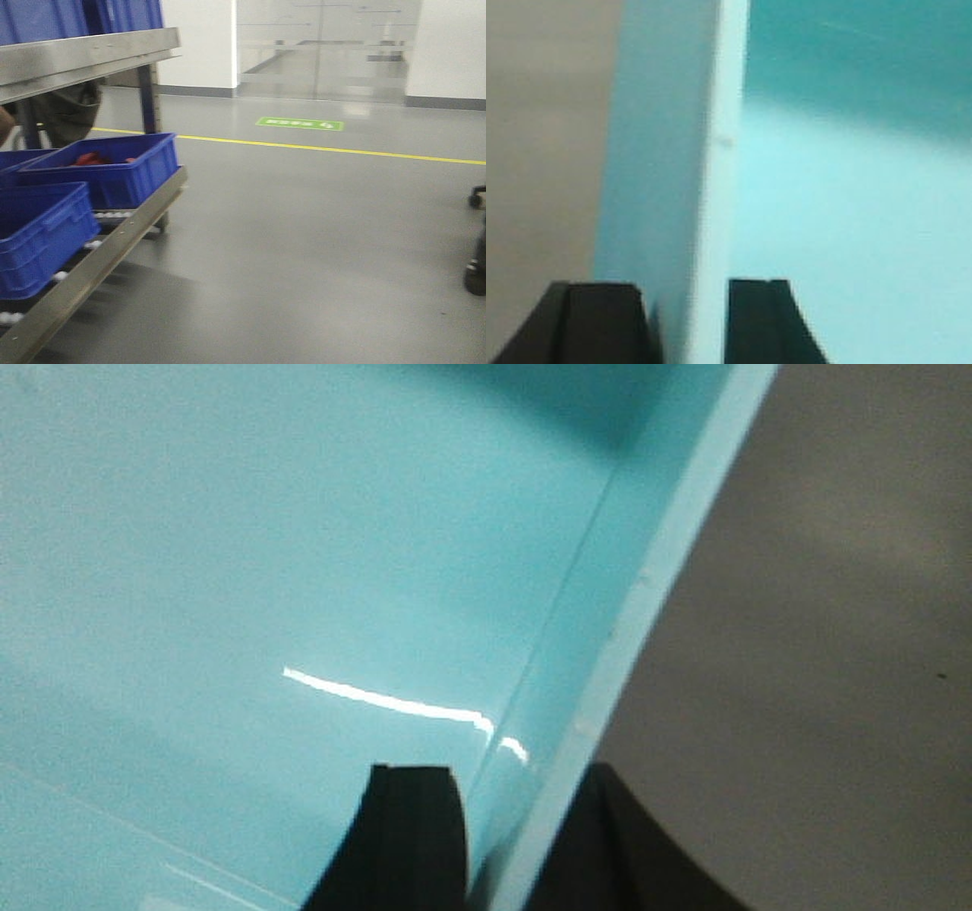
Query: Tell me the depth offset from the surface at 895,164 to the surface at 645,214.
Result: approximately -0.091 m
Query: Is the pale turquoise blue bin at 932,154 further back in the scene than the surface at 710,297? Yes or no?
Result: yes
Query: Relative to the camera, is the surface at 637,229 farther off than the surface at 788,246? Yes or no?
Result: no
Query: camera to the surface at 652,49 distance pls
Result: approximately 0.177 m
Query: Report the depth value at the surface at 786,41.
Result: approximately 0.244 m
